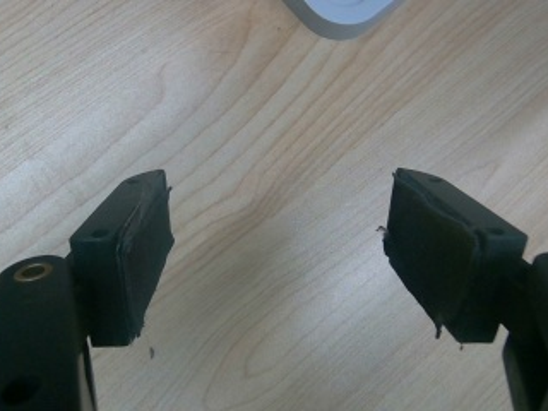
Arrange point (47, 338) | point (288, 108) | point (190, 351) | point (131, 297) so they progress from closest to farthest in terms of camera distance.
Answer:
1. point (47, 338)
2. point (131, 297)
3. point (190, 351)
4. point (288, 108)

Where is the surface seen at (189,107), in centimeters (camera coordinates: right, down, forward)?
(-3.9, -4.5, 16.9)

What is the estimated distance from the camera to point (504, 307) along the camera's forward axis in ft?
0.256

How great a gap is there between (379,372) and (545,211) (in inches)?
4.39

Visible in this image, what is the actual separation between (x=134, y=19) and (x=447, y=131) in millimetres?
159

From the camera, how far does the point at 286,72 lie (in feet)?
0.580

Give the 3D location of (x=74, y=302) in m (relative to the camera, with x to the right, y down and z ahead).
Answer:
(-0.036, 0.017, 0.064)

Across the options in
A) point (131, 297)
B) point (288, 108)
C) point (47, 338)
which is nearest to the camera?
point (47, 338)

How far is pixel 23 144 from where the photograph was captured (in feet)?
0.515

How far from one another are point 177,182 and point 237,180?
27 millimetres

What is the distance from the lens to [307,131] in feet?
0.571

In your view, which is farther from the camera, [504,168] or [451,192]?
[504,168]

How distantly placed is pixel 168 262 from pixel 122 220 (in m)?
0.082

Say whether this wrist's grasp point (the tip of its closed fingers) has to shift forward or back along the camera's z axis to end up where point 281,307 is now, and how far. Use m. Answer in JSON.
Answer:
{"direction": "forward", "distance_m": 0.054}

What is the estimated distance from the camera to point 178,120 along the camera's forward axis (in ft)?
0.548

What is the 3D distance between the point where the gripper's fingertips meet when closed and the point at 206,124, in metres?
0.075

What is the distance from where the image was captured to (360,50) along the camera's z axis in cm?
18.3

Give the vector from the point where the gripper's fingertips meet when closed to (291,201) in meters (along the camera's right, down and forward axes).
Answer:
(0.009, 0.003, 0.061)

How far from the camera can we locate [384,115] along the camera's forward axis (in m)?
0.180

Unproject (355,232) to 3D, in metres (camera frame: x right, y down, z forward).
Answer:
(0.036, 0.012, 0.170)

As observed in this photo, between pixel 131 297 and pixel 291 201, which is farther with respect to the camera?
pixel 291 201

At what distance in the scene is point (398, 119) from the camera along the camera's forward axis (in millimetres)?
181

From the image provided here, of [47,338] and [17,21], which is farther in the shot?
[17,21]

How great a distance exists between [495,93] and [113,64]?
18.5cm

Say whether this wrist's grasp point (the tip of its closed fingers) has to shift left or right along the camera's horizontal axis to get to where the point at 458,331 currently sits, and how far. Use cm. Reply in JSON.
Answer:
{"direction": "right", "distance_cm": 4.1}

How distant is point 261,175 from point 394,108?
73 millimetres

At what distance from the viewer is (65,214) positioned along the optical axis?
0.510 feet
